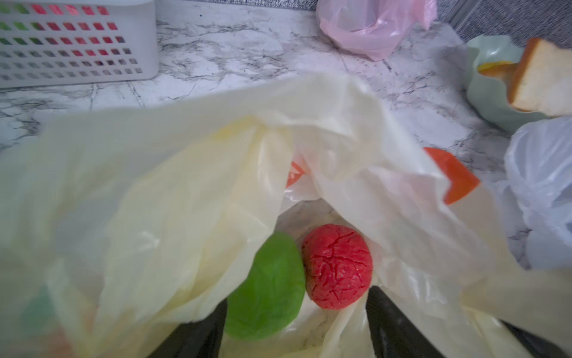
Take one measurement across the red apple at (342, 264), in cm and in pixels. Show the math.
True span ≈ 5.0 cm
Edge pixels: (305, 271), (372, 260)
Span in the image = √((372 - 305)² + (271 - 260)²) = 68 px
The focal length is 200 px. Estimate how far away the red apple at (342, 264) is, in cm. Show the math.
Depth = focal length × true span / span in the image = 200 × 5.0 / 68 = 14.7 cm
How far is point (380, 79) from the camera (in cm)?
35.6
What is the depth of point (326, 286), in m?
0.14
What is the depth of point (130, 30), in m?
0.19
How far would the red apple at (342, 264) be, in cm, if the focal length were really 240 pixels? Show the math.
Depth = focal length × true span / span in the image = 240 × 5.0 / 68 = 17.6 cm
